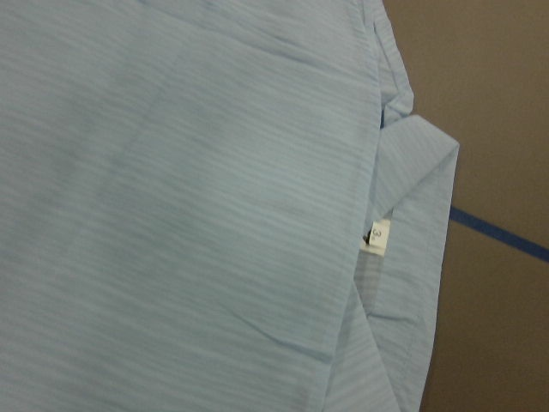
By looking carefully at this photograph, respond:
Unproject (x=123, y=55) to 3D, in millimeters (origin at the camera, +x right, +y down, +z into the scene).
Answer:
(-98, -97, 256)

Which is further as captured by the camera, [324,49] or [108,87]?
[324,49]

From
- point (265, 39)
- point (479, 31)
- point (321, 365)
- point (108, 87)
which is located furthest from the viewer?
point (479, 31)

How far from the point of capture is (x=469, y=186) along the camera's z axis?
11.20 inches

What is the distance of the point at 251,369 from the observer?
212mm

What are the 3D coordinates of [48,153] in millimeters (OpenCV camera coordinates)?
(-130, -29, 226)

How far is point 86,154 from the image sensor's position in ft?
0.76

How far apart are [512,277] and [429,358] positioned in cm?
8.7

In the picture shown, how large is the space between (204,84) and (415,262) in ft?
0.59

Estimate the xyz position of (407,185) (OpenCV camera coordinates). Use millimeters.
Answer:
(90, -13, 269)

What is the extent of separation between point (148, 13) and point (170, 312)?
19.9 cm

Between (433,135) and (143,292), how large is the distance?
22.0 centimetres

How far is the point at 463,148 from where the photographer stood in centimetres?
29.4

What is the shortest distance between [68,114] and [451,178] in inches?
10.00

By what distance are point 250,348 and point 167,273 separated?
61 millimetres

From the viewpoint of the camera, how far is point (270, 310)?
0.22 m

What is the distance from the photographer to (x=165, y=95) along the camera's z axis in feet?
0.83

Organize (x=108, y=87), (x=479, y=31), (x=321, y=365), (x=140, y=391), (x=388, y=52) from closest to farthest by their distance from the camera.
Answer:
(x=140, y=391) → (x=321, y=365) → (x=108, y=87) → (x=388, y=52) → (x=479, y=31)

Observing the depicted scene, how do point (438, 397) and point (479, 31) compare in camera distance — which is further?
point (479, 31)

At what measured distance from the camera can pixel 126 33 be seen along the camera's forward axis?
0.26m

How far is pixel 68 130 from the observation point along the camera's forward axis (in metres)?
0.23

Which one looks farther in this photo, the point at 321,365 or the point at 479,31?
the point at 479,31

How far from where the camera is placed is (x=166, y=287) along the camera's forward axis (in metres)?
0.22
